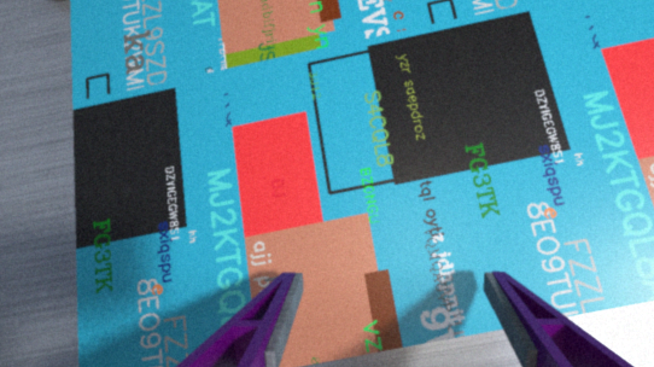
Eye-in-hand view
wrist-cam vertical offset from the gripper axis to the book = 0.04 m up
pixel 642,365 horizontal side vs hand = Right
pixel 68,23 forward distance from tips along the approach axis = 0.09 m
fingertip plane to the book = 0.04 m
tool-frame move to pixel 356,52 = 0.01 m left, 0.06 m up and 0.05 m forward
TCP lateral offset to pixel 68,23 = 0.14 m left
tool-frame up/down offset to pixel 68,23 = 0.08 m up
